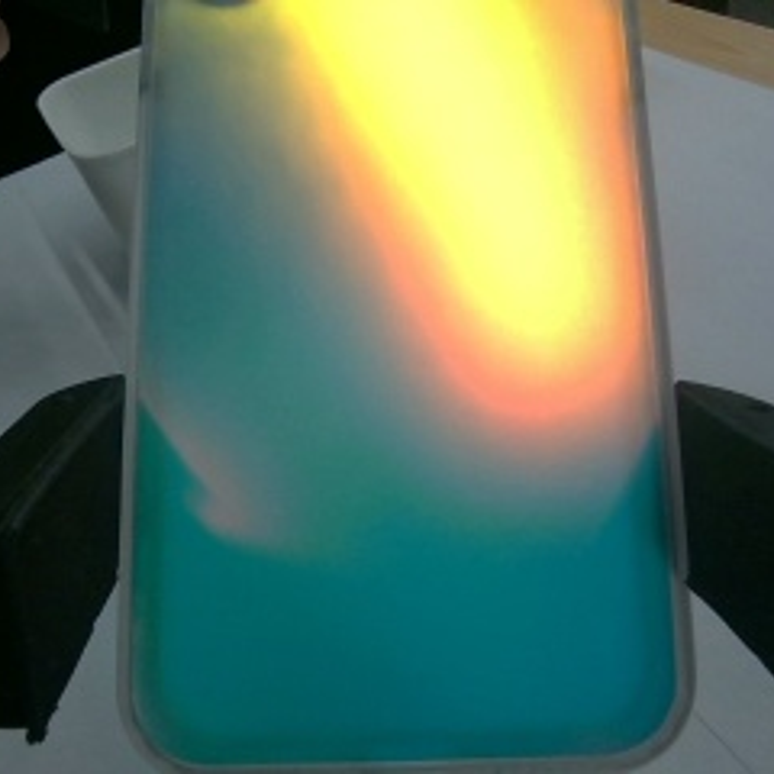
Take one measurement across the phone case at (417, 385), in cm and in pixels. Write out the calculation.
True size ≈ 6.5 cm
Opposite edges: (130, 385), (669, 385)
Size in the image = 669 - 130 = 539 px
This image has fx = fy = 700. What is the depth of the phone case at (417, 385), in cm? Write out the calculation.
Distance = focal length × true size / size in the image = 700 × 6.5 / 539 = 8.4 cm
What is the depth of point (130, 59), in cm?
36.1
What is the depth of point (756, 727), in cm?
19.8
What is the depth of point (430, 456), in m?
0.081
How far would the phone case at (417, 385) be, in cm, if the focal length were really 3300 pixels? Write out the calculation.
Distance = focal length × true size / size in the image = 3300 × 6.5 / 539 = 39.8 cm
